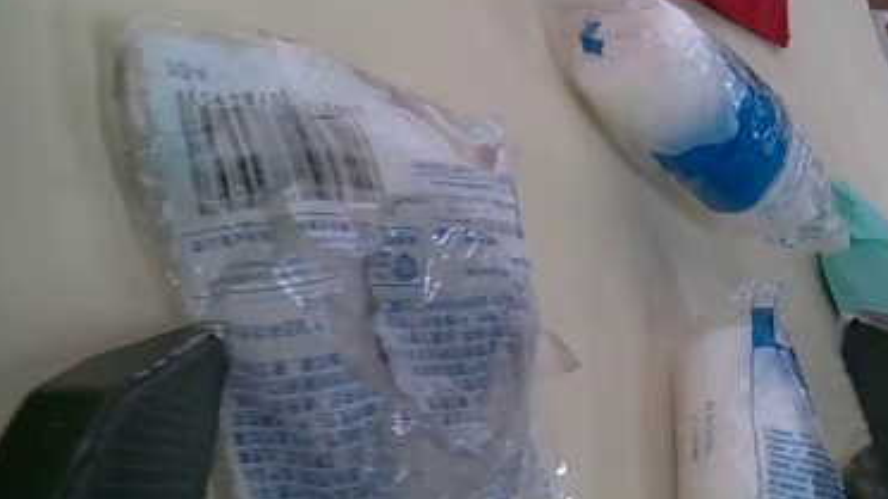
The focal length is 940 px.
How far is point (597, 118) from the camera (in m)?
0.220
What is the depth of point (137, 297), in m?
0.098
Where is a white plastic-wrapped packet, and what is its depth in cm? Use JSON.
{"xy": [679, 101], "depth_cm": 20.9}
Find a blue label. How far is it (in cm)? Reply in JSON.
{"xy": [731, 173], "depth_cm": 22.4}
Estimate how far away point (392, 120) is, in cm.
13.2
